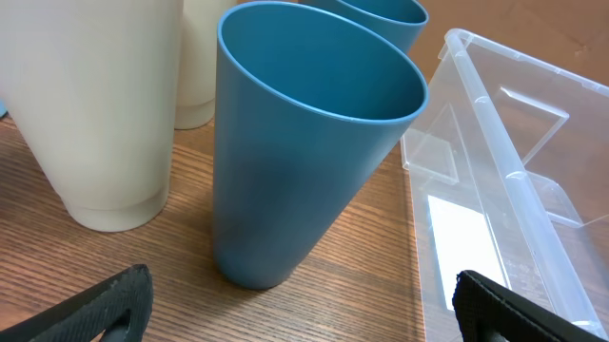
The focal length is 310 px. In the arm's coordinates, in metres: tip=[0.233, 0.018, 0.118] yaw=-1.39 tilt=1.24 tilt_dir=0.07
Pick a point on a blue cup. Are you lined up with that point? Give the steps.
Blue cup: at (296, 142)
Where the gripper would land if it went straight down: below the picture
Error right in the picture ~ -0.008 m
Error up in the picture ~ 0.043 m
Picture right, in the arm's axes = (cos(yaw), sin(yaw)) = (cos(-1.39), sin(-1.39)) = (0.180, -0.984)
Picture up, in the arm's axes = (-sin(yaw), cos(yaw)) = (0.984, 0.180)
Move = error right * picture right + error up * picture up = -0.008 * (0.180, -0.984) + 0.043 * (0.984, 0.180) = (0.041, 0.016) m
Target = tip + move = (0.233, 0.018) + (0.041, 0.016) = (0.274, 0.034) m
Distance to move = sqrt(0.041**2 + 0.016**2) = 0.044 m
Lined up (within 0.02 m)? 0.044 >= 0.02, so no
